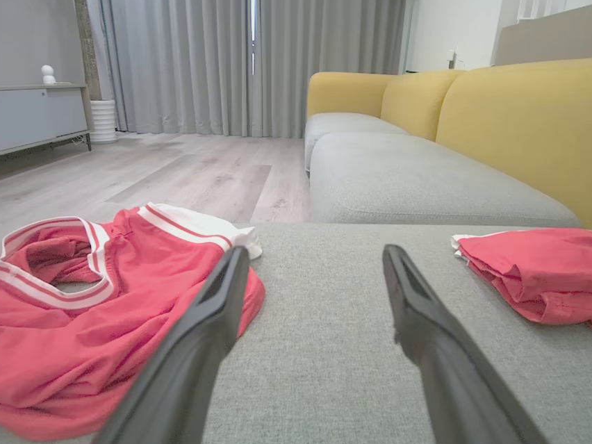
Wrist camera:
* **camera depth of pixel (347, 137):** 1.4 metres
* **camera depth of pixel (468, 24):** 2.0 metres
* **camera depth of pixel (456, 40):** 2.2 metres
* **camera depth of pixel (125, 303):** 0.3 metres
